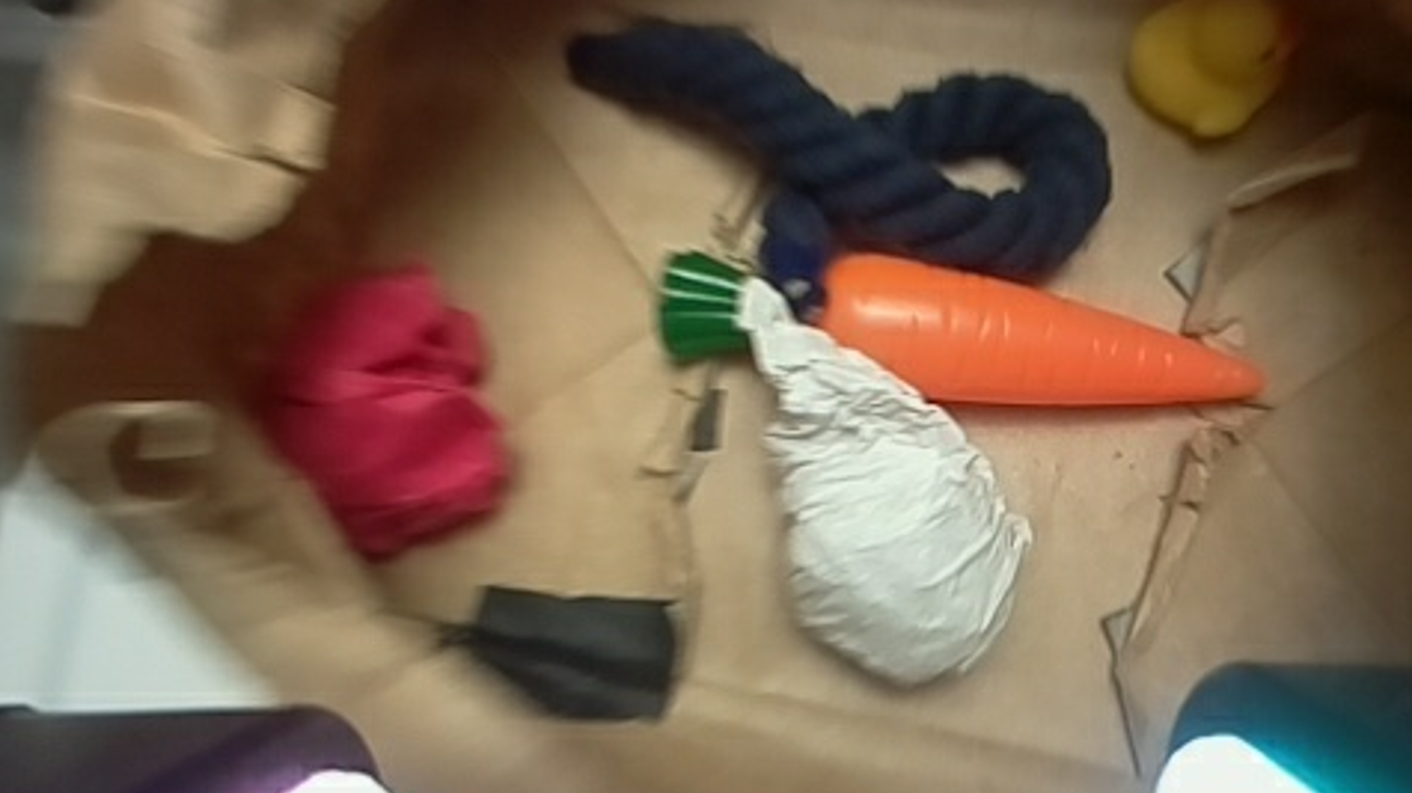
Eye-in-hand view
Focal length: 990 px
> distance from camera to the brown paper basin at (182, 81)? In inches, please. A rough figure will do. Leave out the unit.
6
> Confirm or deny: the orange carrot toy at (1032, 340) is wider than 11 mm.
Yes
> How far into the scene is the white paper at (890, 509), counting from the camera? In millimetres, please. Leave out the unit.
178
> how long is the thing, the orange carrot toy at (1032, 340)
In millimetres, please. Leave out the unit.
96
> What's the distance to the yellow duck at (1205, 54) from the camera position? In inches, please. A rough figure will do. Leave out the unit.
8
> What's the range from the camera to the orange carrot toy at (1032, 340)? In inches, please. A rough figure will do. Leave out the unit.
8
